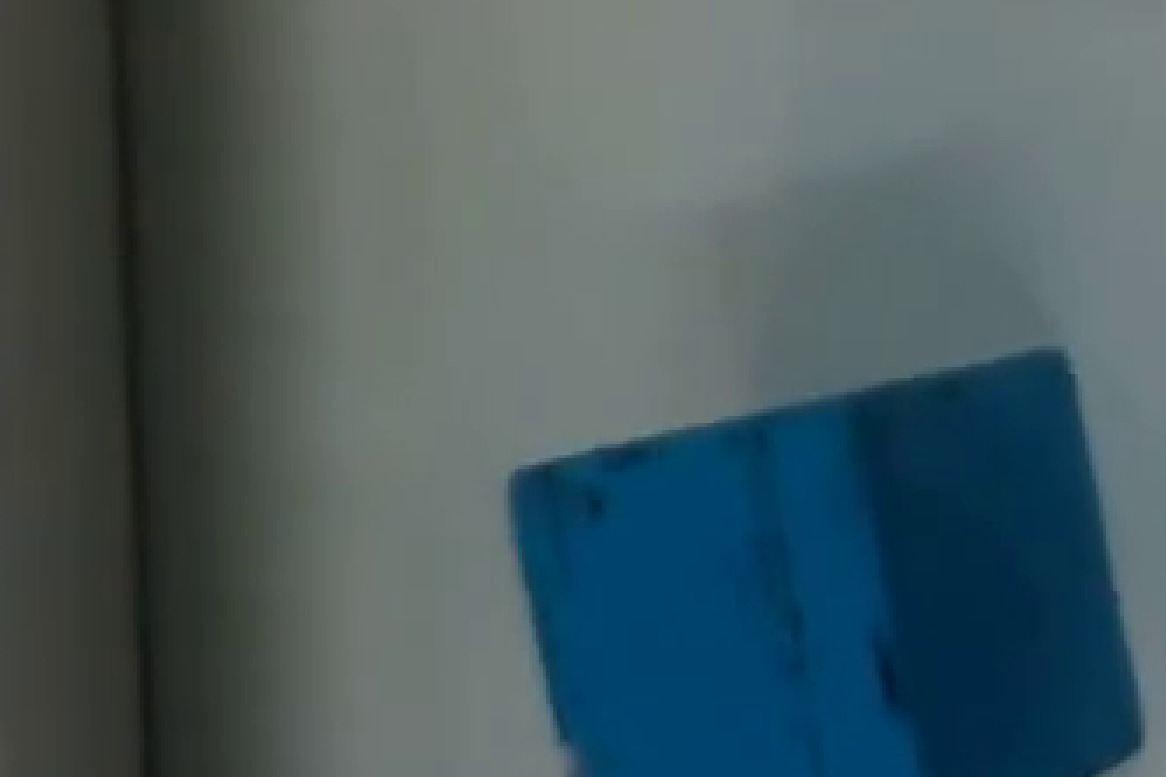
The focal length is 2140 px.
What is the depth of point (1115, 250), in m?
0.257
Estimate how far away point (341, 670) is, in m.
0.347
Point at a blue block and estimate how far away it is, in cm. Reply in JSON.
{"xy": [835, 652], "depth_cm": 23.1}
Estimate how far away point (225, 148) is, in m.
0.349
